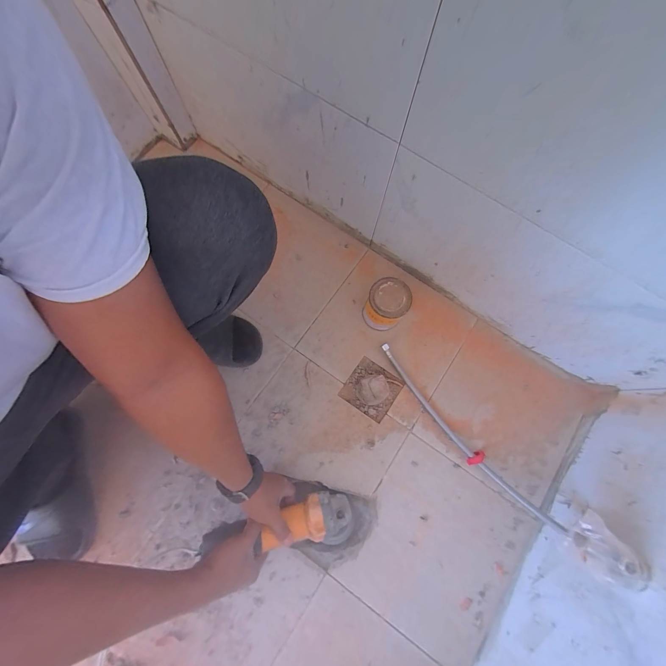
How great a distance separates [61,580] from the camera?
0.972 ft

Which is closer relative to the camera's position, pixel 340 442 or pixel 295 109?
pixel 295 109

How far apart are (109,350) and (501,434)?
668 millimetres

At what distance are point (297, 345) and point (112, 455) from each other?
414 mm

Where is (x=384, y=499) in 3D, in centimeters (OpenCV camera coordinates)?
(9.9, 32.2, 55.0)

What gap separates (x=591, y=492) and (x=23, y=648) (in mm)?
761

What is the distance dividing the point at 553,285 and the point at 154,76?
939mm

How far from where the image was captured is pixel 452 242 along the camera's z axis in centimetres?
50.1

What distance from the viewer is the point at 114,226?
0.636 ft

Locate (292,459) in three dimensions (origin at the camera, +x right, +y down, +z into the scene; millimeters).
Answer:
(-81, 251, 566)

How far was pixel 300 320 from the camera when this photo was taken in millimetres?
636

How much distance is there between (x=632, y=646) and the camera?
0.343m

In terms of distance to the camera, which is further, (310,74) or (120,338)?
(310,74)

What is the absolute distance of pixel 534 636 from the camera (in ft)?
1.451

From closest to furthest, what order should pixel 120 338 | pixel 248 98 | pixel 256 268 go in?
pixel 120 338
pixel 256 268
pixel 248 98

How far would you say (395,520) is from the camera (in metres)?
0.543

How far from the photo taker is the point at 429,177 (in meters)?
0.425

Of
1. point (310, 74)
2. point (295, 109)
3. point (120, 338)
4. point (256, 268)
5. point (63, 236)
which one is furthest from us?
point (295, 109)

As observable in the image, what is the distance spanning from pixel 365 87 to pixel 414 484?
0.656 m

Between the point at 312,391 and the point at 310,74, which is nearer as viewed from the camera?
the point at 310,74

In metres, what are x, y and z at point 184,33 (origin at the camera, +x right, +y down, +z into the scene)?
(-0.267, -0.538, 0.512)

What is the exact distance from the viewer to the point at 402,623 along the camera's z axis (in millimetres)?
511

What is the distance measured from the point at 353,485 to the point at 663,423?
0.521 metres
